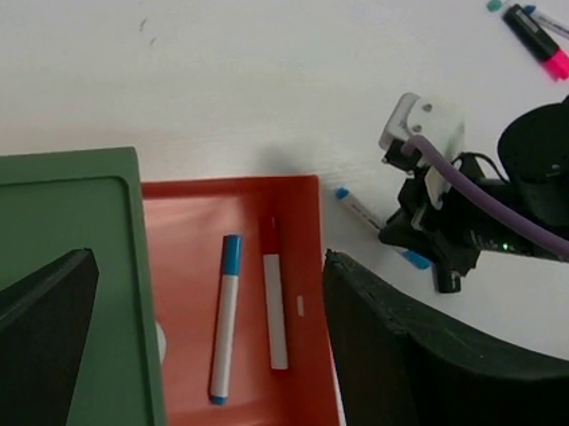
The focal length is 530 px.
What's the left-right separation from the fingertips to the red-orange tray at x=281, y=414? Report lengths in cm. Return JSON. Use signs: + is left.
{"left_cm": -4.7}
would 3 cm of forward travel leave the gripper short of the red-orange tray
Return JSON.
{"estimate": true}
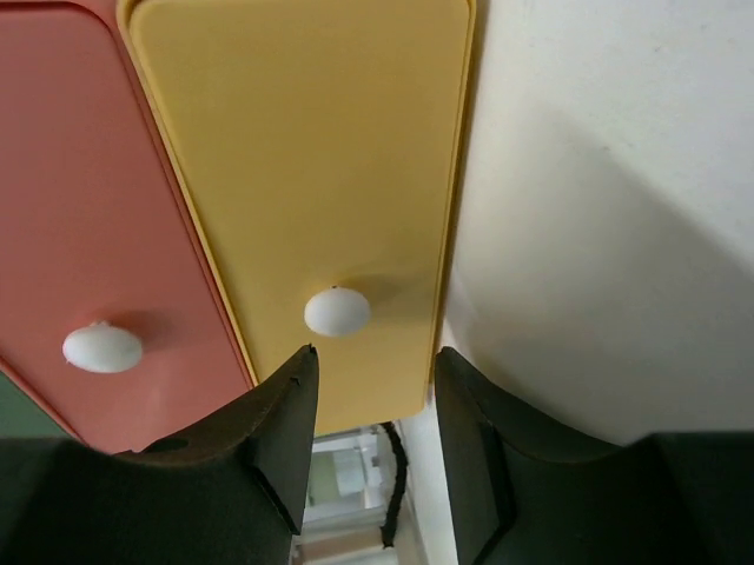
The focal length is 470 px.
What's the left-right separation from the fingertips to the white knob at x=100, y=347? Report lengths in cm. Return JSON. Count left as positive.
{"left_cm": 8.5}
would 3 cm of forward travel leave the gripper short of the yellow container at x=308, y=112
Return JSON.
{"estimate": false}
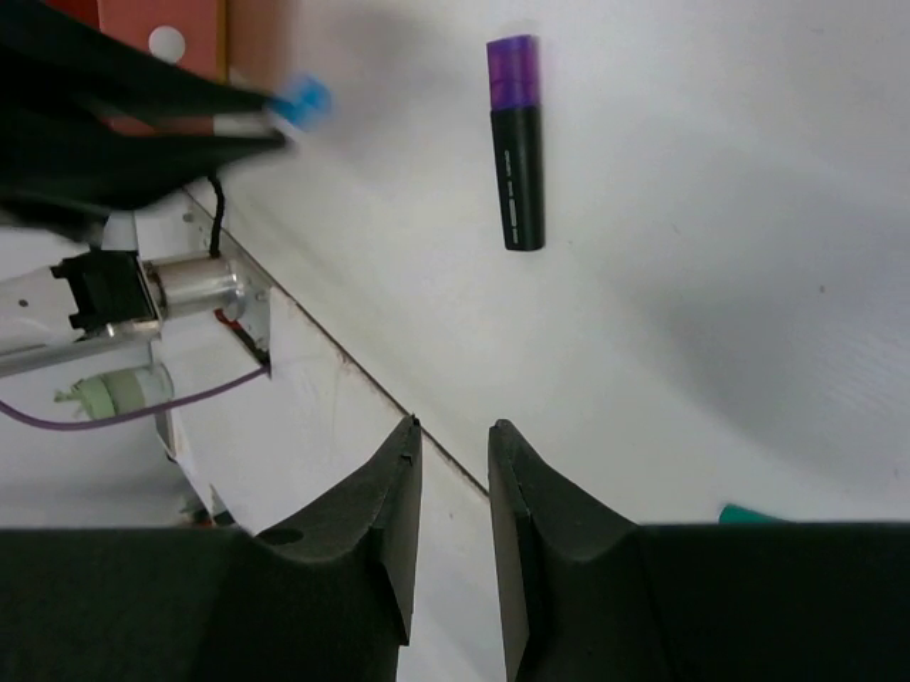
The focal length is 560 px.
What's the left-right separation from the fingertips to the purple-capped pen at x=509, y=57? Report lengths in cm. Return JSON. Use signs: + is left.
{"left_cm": -2.6}
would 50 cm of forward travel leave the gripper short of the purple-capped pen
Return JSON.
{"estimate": false}
